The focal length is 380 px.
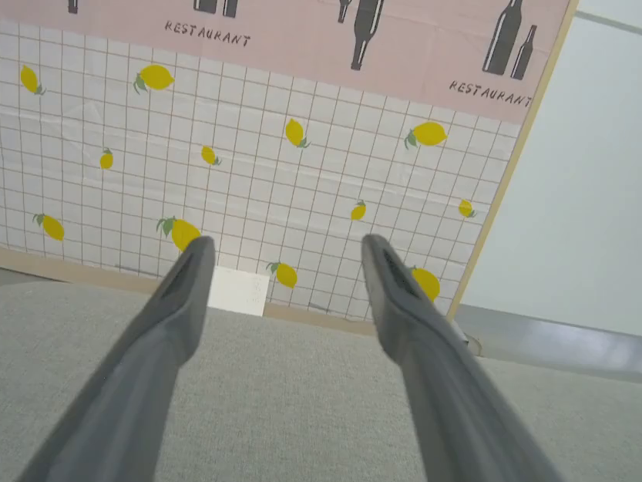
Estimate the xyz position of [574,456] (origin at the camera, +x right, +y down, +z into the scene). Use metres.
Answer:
(0.214, 0.183, 0.347)

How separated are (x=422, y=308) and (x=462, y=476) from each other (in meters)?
0.040

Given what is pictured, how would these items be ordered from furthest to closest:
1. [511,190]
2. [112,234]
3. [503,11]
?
[511,190]
[112,234]
[503,11]

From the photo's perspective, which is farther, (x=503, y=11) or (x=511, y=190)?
(x=511, y=190)

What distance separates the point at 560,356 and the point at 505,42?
95.5 centimetres

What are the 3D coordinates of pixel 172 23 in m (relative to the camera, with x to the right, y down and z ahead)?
(-0.301, -0.445, 0.712)

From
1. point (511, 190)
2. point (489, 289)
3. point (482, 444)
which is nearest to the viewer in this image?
point (482, 444)

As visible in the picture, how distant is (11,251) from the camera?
2.981ft

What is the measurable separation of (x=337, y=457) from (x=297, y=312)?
71.2 centimetres

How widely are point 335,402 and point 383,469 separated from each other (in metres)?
0.066

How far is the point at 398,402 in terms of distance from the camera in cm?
35.6

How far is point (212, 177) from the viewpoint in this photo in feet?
2.787

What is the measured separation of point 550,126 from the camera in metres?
1.019

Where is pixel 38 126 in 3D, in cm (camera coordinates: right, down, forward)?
(-65.0, -26.5, 77.5)

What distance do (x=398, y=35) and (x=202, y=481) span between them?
80.5 cm

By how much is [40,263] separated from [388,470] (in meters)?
1.030

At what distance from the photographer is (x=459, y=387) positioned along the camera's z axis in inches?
3.43

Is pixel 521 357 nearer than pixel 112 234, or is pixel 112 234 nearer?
pixel 112 234

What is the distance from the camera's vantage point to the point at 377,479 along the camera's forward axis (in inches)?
11.00

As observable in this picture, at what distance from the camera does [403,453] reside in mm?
305

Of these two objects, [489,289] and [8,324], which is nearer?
[8,324]

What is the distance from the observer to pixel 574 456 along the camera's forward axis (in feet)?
1.145

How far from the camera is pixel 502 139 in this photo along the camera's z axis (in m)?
0.854
